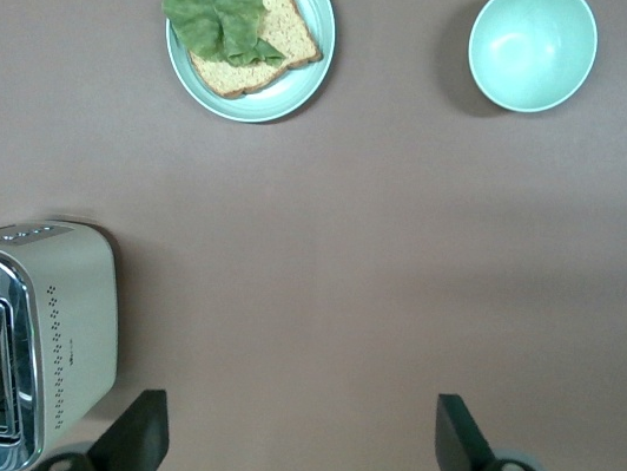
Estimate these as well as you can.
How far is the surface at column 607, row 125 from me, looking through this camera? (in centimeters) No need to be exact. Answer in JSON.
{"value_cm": 54}
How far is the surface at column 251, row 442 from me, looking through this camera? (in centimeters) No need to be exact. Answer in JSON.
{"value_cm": 66}
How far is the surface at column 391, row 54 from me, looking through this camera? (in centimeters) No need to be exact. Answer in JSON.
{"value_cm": 55}
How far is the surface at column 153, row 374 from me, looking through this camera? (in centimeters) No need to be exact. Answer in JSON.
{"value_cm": 65}
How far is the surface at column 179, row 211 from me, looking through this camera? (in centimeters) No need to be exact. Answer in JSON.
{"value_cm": 61}
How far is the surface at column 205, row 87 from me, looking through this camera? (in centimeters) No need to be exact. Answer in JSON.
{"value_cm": 56}
